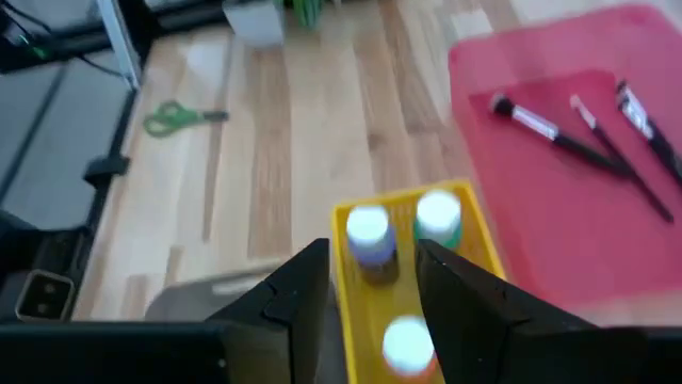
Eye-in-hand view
Operator: Based on the image, should the gripper go right or left to line up with the handle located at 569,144? Return JSON.
Robot: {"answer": "right"}
Operator: Down or up — which way should the gripper shift in the frame to retreat from the yellow basket located at 370,304? Return JSON.
Robot: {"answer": "up"}
Operator: Which side is the handle on compared to the yellow basket located at 370,304 in the image, right or left? Return JSON.
Robot: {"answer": "right"}
Operator: Which is it in the photo: is the yellow basket located at 370,304 up or down from the handle? Return JSON.
Robot: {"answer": "down"}
